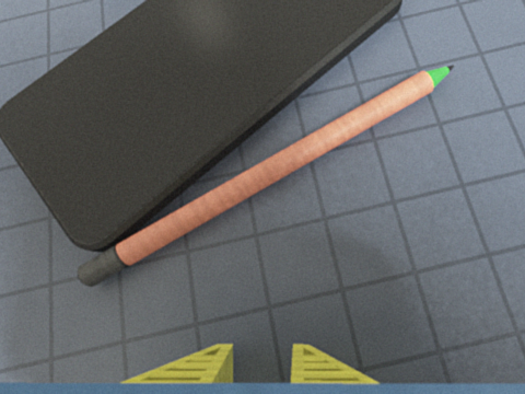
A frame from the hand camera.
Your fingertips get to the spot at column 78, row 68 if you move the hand seven centimetres to the left, nine centimetres up and three centimetres forward.
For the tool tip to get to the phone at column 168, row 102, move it three centimetres to the left, eight centimetres up and three centimetres forward.
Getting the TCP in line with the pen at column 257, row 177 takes zero centimetres to the left and five centimetres up.
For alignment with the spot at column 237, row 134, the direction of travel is left.
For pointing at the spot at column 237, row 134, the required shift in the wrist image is up.
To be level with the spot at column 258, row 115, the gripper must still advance two centimetres.
